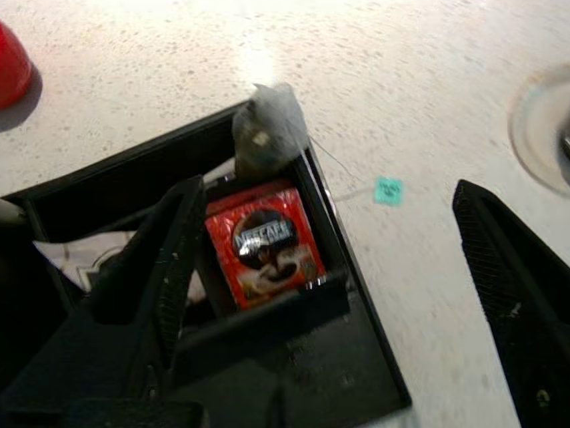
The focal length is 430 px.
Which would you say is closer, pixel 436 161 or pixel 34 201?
pixel 34 201

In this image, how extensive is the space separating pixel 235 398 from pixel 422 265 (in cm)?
17.0

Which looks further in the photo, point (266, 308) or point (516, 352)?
point (266, 308)

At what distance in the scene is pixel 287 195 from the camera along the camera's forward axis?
0.945 feet

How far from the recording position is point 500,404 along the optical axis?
30.2 cm

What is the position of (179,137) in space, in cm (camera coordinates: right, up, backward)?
(-6.5, 4.7, -27.4)

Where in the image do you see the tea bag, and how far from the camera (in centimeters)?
(267, 129), 24.3 centimeters

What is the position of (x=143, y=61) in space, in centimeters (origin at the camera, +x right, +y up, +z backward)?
(-12.7, 13.6, -39.5)

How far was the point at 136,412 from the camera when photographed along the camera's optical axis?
0.206ft

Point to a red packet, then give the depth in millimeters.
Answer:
(264, 242), 292 millimeters

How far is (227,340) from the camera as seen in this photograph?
1.079 ft

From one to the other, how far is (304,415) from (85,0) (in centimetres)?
41.8

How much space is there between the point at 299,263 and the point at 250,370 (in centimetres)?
9.2

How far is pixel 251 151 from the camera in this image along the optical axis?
0.251m

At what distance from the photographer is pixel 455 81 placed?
1.207 feet

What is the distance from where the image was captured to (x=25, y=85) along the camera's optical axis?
0.374 meters

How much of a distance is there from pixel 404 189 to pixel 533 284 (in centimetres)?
26.4

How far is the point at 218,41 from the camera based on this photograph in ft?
1.298

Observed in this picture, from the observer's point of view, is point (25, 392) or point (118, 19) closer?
point (25, 392)
